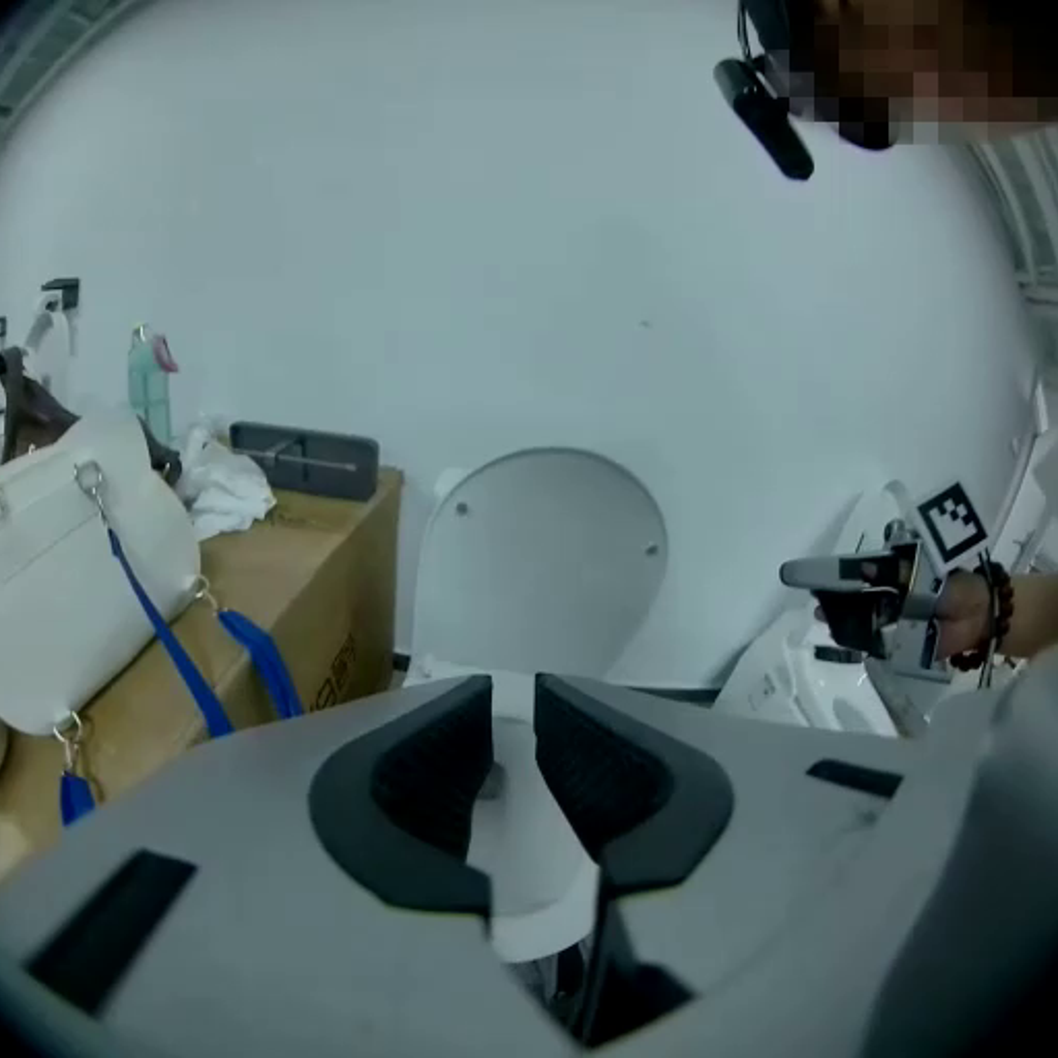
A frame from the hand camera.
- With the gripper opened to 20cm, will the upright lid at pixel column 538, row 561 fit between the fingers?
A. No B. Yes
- A
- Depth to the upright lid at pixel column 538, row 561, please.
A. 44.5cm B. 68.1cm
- A
